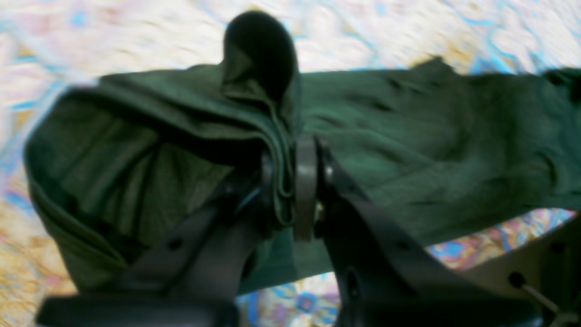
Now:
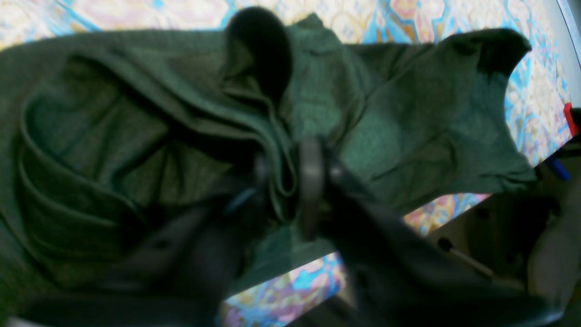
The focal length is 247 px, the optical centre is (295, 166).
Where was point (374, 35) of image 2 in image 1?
[479, 67]
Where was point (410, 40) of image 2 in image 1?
[512, 70]
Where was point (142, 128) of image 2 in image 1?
[330, 134]
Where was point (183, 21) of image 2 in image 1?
[343, 62]
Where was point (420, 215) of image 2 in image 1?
[518, 227]
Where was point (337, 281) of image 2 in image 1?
hidden
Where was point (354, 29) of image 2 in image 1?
[463, 63]
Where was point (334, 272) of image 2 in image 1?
hidden
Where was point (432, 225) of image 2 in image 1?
[529, 239]
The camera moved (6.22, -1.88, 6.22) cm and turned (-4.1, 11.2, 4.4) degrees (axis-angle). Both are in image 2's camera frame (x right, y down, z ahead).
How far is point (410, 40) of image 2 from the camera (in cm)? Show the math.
Same point in image 1: (512, 70)
Lens distortion: small
Corrected for the turn = (512, 70) rotated by (4.1, -11.2, -4.4) degrees = (436, 50)
Disparity in x = 436 - 410 = 26 px
Pixels from centre = 436 - 295 = 141 px
Depth = (focal length · move right - pixels from centre · move ahead) / disparity = (247 · 6.22 - 141 · 6.22) / 26 = (1536.34 - 877.02) / 26 = 659.32 / 26 = 25.4 cm
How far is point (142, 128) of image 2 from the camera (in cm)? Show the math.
Same point in image 1: (330, 134)
Lens distortion: small
Corrected for the turn = (330, 134) rotated by (4.1, -11.2, -4.4) degrees = (278, 115)
Disparity in x = 278 - 142 = 136 px
Pixels from centre = 278 - 295 = -17 px
Depth = (focal length · move right - pixels from centre · move ahead) / disparity = (247 · 6.22 - (-17) · 6.22) / 136 = (1536.34 - (-105.74)) / 136 = 1642.08 / 136 = 12.1 cm
